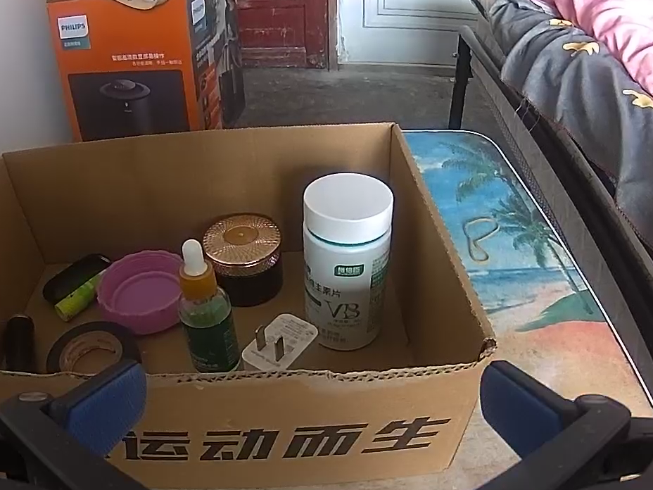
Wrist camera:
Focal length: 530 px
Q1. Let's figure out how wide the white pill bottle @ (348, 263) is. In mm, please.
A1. 49

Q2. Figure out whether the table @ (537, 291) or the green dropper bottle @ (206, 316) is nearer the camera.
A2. green dropper bottle

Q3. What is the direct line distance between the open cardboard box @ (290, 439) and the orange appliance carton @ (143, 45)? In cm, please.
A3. 123.6

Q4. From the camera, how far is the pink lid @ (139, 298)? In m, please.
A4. 0.374

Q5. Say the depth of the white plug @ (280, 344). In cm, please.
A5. 27.3

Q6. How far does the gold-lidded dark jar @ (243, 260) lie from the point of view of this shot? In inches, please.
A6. 14.0

